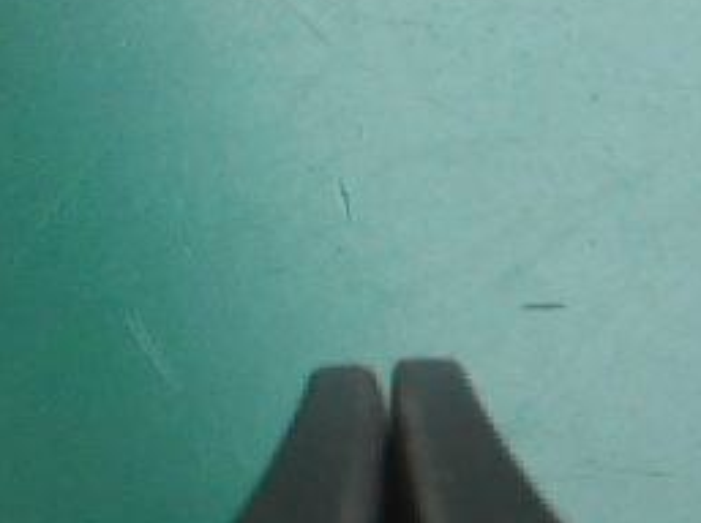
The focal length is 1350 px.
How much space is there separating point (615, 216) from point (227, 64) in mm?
98

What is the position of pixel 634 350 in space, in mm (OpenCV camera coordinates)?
(61, 19, 294)

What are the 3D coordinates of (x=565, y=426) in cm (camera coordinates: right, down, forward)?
(4.6, 3.5, 29.0)

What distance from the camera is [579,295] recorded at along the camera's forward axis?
0.979 ft

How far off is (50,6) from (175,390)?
10.3 cm

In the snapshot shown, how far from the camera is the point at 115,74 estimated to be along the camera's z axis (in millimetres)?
323

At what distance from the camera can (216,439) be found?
0.970 ft

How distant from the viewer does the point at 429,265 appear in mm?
303

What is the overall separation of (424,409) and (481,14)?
0.23 metres

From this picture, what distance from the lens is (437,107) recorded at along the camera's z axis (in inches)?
12.35

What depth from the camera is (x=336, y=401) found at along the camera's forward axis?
0.359 ft

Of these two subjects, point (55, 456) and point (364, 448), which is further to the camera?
point (55, 456)

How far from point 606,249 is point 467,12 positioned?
2.64 inches

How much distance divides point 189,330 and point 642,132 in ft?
0.37

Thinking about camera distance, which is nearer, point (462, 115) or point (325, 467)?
point (325, 467)

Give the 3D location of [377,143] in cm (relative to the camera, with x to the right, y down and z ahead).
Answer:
(0.6, -2.8, 31.3)

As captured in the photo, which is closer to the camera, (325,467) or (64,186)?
(325,467)

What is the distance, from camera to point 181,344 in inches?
11.91

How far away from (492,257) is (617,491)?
0.06m

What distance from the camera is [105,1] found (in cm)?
32.9

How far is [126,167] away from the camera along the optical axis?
316 millimetres
